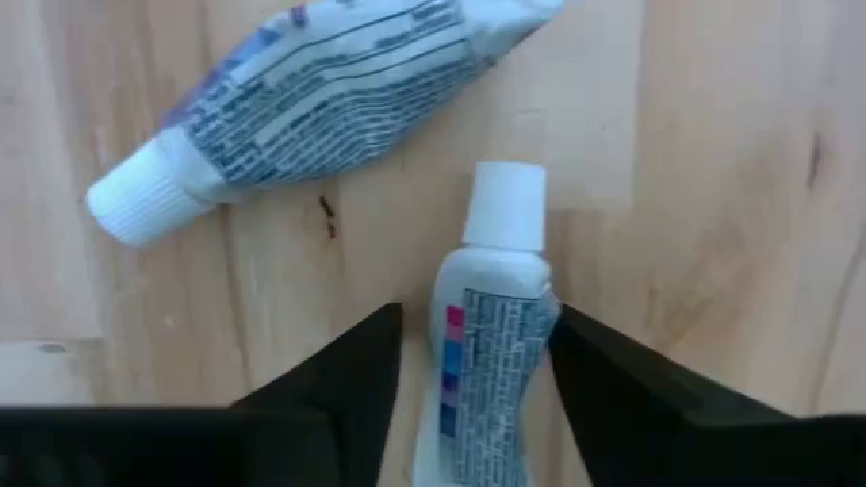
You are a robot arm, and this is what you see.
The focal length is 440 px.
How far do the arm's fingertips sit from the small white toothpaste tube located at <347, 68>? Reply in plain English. The small white toothpaste tube located at <347, 68> lies roughly 6.4 centimetres from the fingertips.
